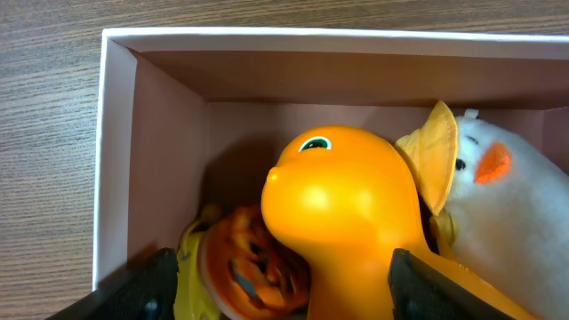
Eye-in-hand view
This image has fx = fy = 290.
Prompt: Which way should the end effector shift to line up with the yellow toy @ (x=340, y=201), left or right?
Response: Right

Prompt: Up or down from the gripper's aim in the wrist cam: how far to the yellow toy @ (x=340, y=201) in millimeters? A rough figure will do.
Response: 14 millimeters up

Prompt: From the tips of the fingers, how far forward along the approach axis is the yellow toy @ (x=340, y=201) in millimeters? A rough figure will do.
Response: ~15 millimeters

